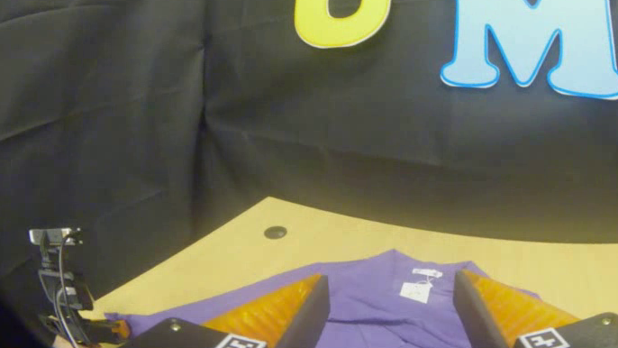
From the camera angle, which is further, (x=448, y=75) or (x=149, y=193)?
(x=149, y=193)

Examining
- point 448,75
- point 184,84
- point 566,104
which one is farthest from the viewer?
point 184,84

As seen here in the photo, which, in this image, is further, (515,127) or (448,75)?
(448,75)

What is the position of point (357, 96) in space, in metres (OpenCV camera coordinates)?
(0.096, -0.181, 0.573)

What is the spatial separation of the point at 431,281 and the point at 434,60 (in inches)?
17.59

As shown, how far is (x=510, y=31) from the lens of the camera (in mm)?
337

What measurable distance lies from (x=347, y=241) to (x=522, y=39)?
545mm

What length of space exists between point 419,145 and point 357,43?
0.267 m

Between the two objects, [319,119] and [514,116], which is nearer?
[514,116]

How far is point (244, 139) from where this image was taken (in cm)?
83.5

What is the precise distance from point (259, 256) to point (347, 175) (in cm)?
27.9

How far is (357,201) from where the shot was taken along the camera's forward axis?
652 mm

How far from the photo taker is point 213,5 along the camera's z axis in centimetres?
78.0

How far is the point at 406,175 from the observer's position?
0.554 m

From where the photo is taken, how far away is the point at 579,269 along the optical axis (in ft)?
1.034

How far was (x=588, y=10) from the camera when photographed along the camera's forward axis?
21.5 cm

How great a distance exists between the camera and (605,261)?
0.967 feet

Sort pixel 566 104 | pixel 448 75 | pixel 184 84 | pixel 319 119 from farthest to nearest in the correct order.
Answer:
pixel 184 84 > pixel 319 119 > pixel 448 75 > pixel 566 104

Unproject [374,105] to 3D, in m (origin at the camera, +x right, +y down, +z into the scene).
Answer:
(0.129, -0.156, 0.555)

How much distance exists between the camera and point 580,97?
0.292 metres

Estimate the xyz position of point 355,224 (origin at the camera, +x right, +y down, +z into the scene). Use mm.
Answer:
(99, 129, 626)

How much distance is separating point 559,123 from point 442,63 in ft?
0.814

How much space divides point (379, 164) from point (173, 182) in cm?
71.2
